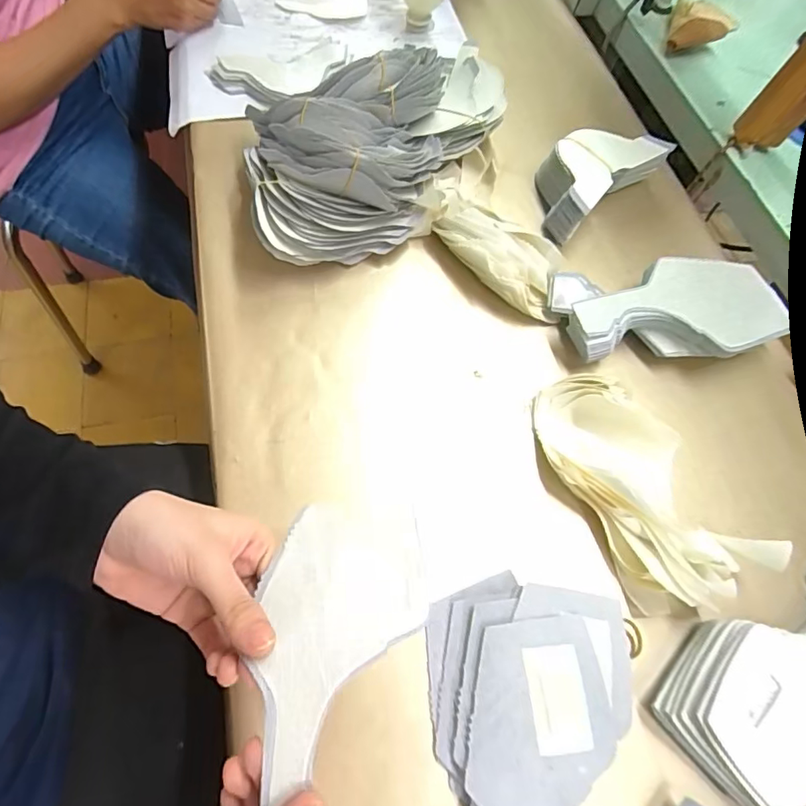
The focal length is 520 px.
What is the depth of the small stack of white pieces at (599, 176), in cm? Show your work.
Edges: (545, 237), (663, 141)
Real size: about 15.7 cm
Size in pixels = sqrt((663 - 545)^2 + (237 - 141)^2) = 152 px
Distance from the camera = focal length * real size / size in pixels = 520 * 15.7 / 152 = 53.7 cm
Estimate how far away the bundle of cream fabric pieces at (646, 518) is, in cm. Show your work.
Edges: (532, 403), (735, 596)
Real size: about 21.1 cm
Size in pixels = sqrt((735 - 532)^2 + (596 - 403)^2) = 280 px
Distance from the camera = focal length * real size / size in pixels = 520 * 21.1 / 280 = 39.2 cm
